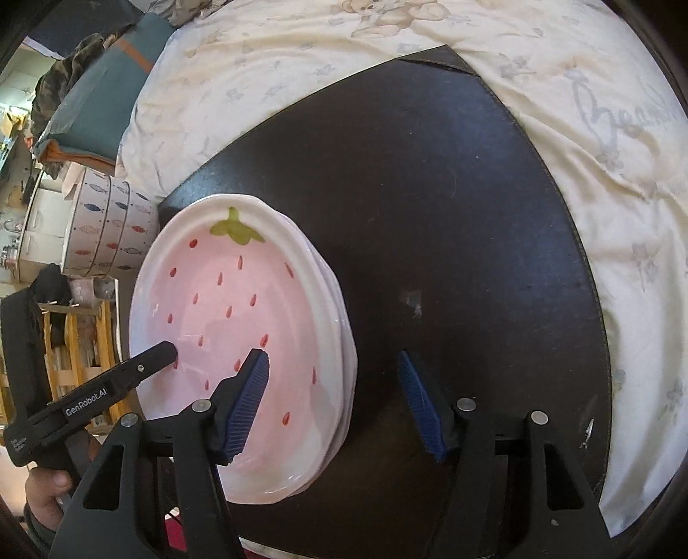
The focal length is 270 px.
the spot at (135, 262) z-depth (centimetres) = 21.9
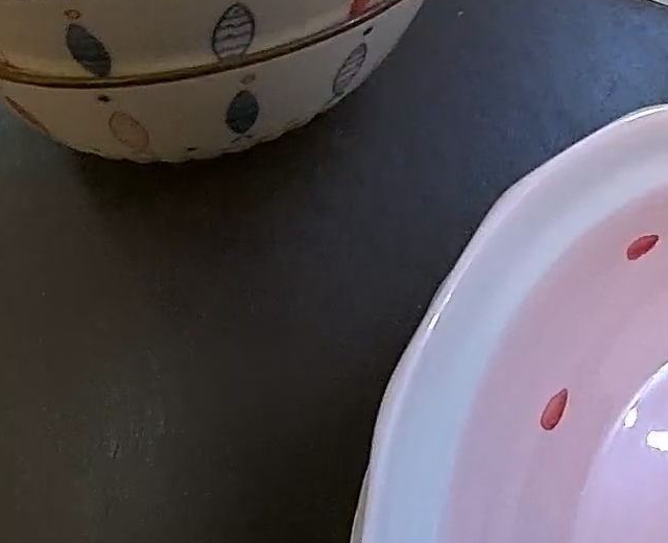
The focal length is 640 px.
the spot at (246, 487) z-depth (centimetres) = 13.1
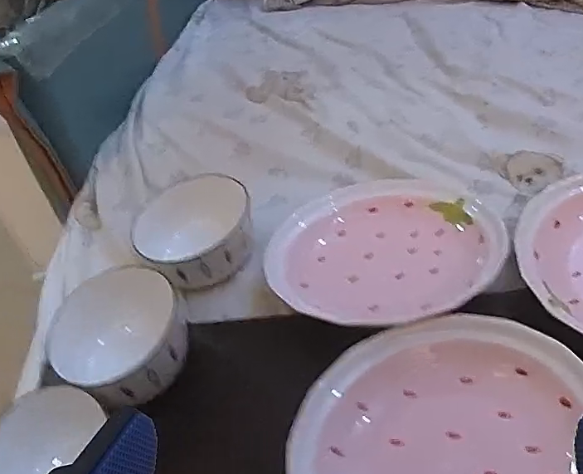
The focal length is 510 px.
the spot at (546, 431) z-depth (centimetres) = 27.1
